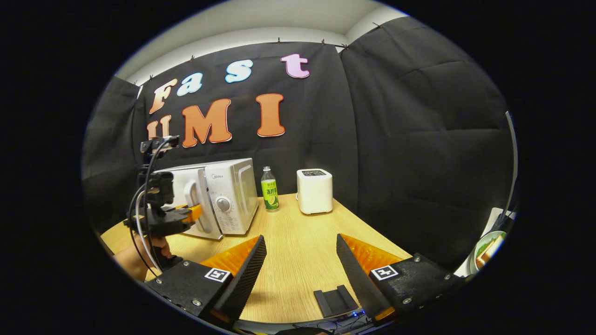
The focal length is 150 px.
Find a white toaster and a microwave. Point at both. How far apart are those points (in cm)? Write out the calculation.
White toaster: at (315, 190), depth: about 50.4 cm
Microwave: at (231, 195), depth: about 36.3 cm
Gap across the image: about 23.7 cm
Depth gap = 50.4 - 36.3 = 14.1 cm
Distance = sqrt(gap across the image^2 + depth gap^2) = sqrt(23.7^2 + 14.1^2) = 27.6 cm
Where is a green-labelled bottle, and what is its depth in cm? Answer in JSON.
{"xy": [269, 190], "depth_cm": 57.4}
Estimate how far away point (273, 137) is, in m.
0.826
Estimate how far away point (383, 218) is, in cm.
71.8
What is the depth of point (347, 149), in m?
0.900
